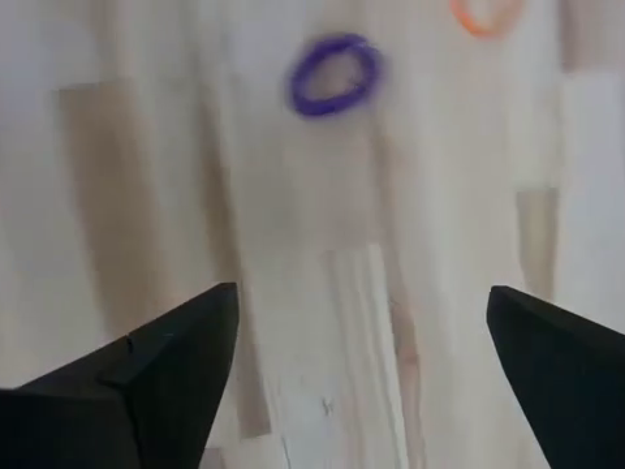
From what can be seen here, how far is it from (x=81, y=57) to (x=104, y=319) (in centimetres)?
15.1

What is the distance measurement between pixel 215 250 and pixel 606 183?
0.264 m

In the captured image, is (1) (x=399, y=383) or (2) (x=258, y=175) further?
(1) (x=399, y=383)

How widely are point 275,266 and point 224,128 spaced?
0.088 m

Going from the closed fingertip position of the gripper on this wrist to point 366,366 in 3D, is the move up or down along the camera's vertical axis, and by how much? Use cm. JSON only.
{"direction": "down", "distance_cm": 6.7}

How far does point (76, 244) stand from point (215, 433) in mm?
145

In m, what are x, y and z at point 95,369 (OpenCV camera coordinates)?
(-0.034, 0.021, 0.066)

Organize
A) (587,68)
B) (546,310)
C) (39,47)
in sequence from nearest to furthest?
(546,310) < (39,47) < (587,68)

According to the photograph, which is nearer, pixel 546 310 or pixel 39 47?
pixel 546 310

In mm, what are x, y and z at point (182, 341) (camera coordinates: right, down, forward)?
(-23, 19, 76)

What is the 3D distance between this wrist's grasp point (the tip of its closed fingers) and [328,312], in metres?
0.164

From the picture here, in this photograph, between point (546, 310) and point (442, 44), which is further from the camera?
point (442, 44)

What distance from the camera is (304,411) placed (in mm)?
276

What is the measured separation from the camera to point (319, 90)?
0.834 feet

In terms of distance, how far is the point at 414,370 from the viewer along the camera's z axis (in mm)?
280

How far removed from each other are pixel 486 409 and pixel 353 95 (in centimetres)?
23.1

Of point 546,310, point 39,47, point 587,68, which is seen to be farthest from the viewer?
point 587,68

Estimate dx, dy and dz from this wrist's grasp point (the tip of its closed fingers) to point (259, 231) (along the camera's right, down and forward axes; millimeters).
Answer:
(-46, -22, 151)

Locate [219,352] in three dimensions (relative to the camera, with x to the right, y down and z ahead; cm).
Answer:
(-2.0, 2.6, 9.3)

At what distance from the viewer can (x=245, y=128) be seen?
25.2 cm

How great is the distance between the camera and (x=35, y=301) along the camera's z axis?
0.825 ft

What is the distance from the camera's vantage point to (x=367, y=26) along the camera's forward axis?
253 mm

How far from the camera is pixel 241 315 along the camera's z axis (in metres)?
0.265

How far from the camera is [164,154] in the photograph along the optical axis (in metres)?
0.250

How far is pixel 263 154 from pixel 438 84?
117 mm

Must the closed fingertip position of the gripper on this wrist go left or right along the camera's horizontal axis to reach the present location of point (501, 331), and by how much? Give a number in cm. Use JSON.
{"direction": "right", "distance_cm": 3.2}

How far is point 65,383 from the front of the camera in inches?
2.47
